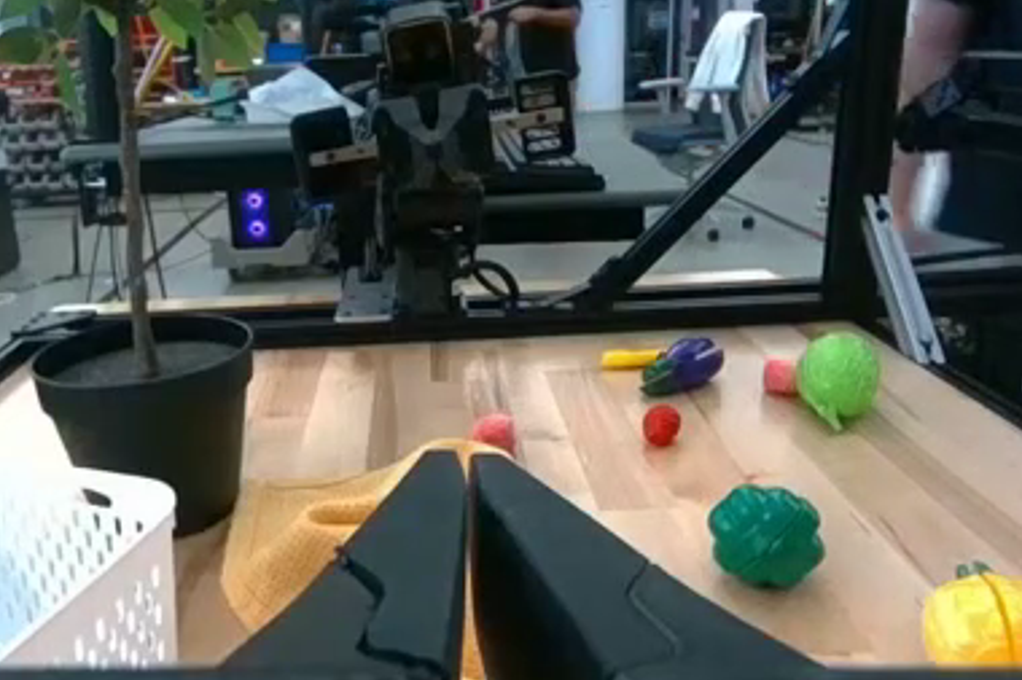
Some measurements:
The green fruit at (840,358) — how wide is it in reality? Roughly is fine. 5 cm.
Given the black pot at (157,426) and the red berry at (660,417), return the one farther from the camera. The red berry.
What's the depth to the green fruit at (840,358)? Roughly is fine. 58 cm.
